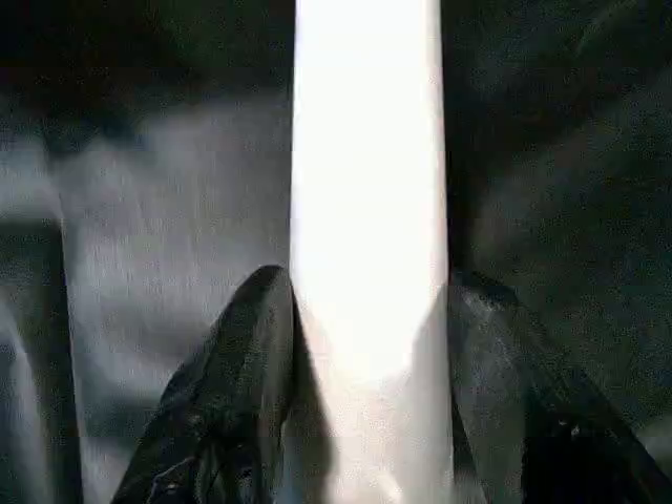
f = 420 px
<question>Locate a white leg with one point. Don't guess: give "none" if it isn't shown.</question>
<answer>(x=368, y=189)</answer>
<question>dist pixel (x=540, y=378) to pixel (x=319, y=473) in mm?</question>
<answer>Approx. 52 millimeters.</answer>
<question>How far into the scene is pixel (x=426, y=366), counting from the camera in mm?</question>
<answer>Approx. 92 millimeters.</answer>
